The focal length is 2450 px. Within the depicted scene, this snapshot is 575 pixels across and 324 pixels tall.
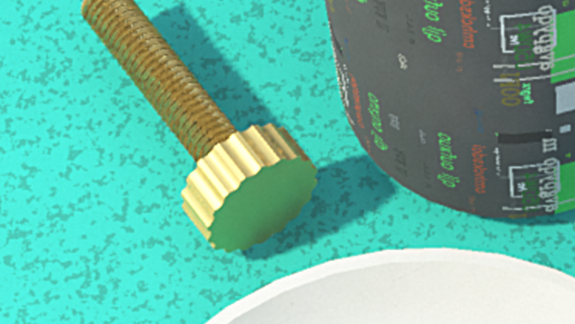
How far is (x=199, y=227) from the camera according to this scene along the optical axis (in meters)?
0.53

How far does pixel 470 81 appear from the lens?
490mm

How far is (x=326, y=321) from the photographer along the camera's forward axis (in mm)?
511

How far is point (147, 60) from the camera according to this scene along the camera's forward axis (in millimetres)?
551

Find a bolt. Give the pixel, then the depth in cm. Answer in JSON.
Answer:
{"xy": [232, 164], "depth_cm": 52.3}

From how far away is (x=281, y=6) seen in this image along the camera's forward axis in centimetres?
57.8

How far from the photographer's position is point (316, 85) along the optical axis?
56.6 centimetres
